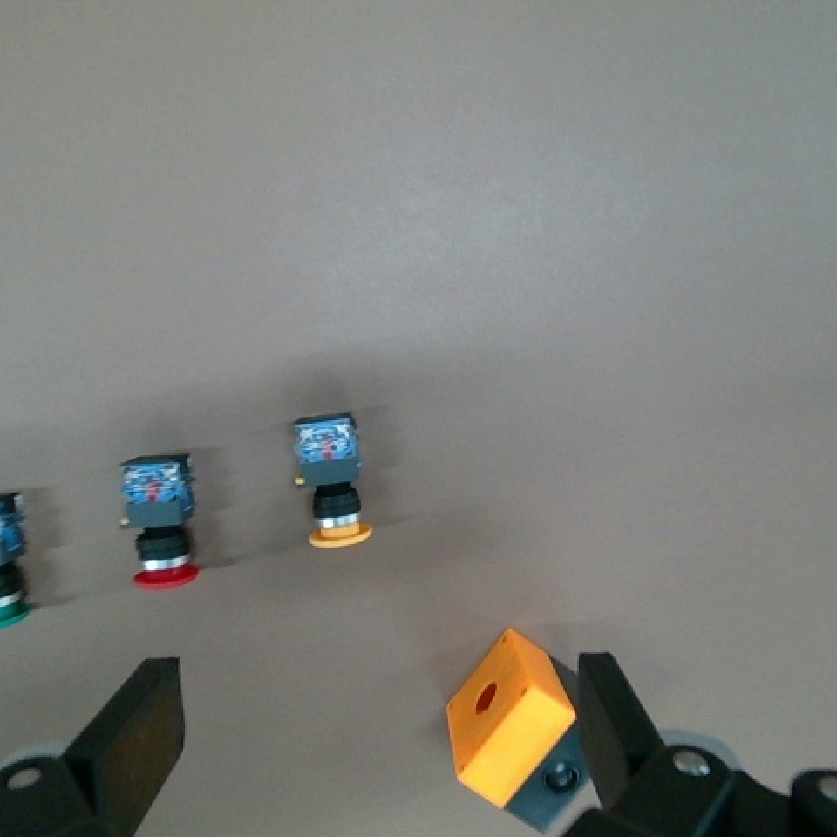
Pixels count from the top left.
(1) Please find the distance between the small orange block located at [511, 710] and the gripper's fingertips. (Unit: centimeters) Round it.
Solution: 25 cm
